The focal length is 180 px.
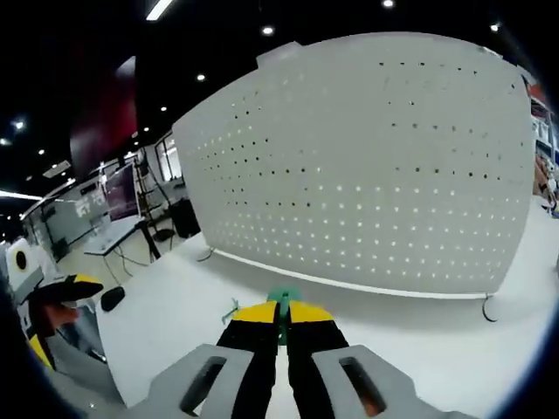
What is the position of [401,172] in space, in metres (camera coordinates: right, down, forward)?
(0.140, -0.051, 0.181)

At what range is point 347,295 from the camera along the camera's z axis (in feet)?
0.916

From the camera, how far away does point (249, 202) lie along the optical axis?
1.106 feet

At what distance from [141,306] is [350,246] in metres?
0.473

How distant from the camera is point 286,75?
19.7 centimetres

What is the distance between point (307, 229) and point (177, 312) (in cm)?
30.6

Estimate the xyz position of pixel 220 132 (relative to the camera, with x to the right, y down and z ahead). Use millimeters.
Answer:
(-113, -154, 301)

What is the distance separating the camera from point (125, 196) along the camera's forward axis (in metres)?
0.594

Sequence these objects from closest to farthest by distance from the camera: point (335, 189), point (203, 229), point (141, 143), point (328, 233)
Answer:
point (335, 189) → point (328, 233) → point (203, 229) → point (141, 143)

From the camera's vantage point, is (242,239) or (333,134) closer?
(333,134)

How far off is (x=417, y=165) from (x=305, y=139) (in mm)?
146

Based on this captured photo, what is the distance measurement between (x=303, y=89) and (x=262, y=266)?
0.352 meters

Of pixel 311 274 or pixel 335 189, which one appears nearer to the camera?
pixel 335 189

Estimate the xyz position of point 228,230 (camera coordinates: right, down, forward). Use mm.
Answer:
(-125, 35, 416)

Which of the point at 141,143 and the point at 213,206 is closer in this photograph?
the point at 213,206

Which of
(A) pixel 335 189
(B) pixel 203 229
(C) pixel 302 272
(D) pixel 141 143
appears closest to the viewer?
(A) pixel 335 189

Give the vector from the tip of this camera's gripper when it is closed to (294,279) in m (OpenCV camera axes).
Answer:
(0.013, 0.069, 0.218)

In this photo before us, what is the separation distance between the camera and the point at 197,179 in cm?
40.0

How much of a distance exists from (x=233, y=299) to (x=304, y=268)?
148mm

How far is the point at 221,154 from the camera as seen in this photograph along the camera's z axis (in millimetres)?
322

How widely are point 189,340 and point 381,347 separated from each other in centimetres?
29.7

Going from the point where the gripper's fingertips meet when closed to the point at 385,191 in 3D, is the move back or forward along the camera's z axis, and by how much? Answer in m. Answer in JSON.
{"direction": "forward", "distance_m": 0.074}

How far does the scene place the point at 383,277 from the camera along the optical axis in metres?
0.251

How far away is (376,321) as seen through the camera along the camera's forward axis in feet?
0.706

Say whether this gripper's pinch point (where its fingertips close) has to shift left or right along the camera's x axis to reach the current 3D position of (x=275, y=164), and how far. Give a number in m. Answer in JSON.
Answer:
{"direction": "left", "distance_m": 0.021}

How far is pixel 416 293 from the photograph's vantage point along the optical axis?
229mm

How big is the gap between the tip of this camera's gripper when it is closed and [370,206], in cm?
15.5
